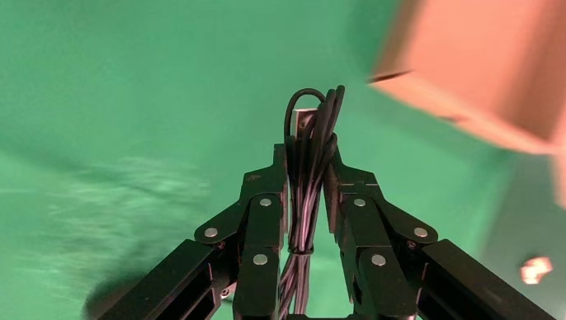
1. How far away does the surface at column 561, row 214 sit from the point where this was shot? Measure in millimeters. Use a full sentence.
The surface at column 561, row 214 sits 402 mm from the camera.
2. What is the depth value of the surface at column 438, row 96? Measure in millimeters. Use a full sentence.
The surface at column 438, row 96 lies at roughly 298 mm from the camera.
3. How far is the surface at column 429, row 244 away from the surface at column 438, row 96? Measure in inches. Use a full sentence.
The surface at column 438, row 96 lies at a distance from the surface at column 429, row 244 of about 9.2 in.
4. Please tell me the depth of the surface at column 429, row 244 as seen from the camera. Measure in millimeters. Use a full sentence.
The distance between the lens and the surface at column 429, row 244 is 95 mm.
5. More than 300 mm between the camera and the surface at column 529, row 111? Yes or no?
yes
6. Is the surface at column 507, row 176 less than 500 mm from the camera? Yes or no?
yes
